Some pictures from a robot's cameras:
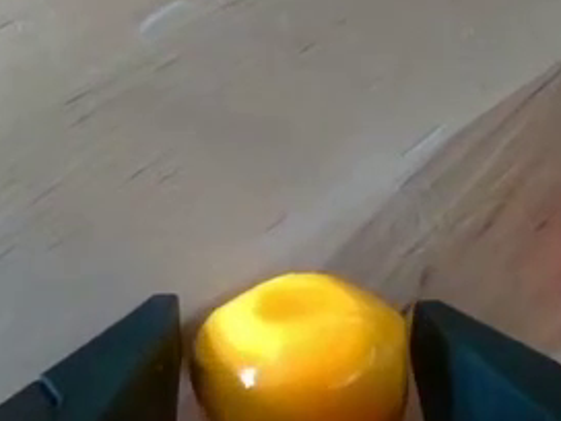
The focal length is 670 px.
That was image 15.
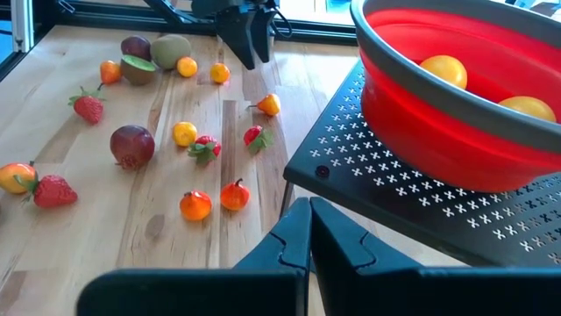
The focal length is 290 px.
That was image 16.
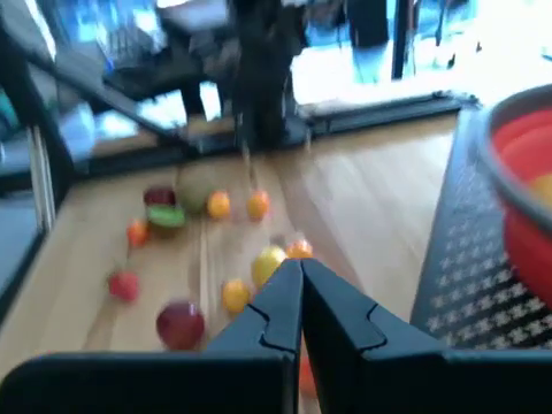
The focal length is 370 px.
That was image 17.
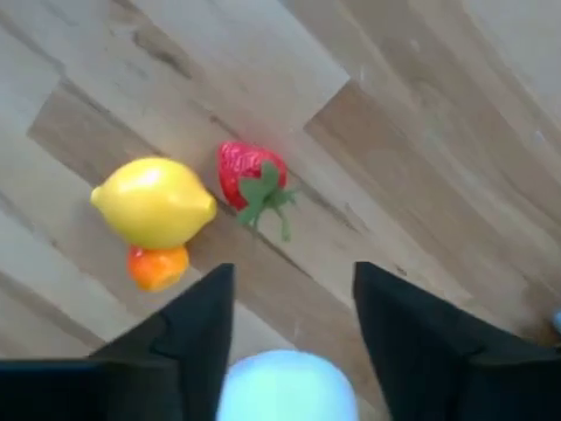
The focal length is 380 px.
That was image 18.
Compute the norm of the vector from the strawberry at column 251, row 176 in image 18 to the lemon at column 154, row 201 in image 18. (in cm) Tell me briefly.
The distance is about 4.4 centimetres.
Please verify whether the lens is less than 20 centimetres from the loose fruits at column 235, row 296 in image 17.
No
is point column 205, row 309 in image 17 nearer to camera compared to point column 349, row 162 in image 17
Yes
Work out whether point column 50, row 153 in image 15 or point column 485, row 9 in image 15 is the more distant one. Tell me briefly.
Point column 485, row 9 in image 15 sits farther back.
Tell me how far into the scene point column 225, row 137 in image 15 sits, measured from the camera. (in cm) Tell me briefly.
11.2 centimetres or so.
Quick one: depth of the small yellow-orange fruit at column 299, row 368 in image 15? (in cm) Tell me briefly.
Estimated at 8.8 centimetres.
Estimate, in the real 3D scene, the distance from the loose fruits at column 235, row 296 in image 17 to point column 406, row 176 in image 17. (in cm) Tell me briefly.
About 31.2 centimetres.
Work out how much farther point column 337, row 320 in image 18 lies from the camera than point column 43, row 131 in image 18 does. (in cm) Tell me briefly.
Point column 337, row 320 in image 18 is farther by 4.0 centimetres.
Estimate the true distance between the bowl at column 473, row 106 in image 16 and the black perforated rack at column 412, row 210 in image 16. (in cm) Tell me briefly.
Around 8.1 centimetres, point to point.
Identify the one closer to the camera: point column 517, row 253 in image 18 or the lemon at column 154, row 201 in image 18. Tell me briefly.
The lemon at column 154, row 201 in image 18 is nearer the lens.
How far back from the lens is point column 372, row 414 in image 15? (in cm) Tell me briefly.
The camera is 9.0 centimetres from point column 372, row 414 in image 15.
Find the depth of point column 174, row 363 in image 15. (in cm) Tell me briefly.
Somewhere near 9.9 centimetres.
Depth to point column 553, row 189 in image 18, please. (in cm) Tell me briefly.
Close to 19.1 centimetres.
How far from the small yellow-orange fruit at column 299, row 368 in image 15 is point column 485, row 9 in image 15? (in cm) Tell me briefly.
Best guess: 8.0 centimetres.
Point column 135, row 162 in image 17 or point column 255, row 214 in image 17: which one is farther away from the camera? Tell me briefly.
Point column 135, row 162 in image 17, I'd say.
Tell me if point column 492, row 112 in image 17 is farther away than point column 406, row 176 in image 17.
No
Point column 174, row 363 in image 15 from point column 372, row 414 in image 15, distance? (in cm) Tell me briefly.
~3.0 centimetres
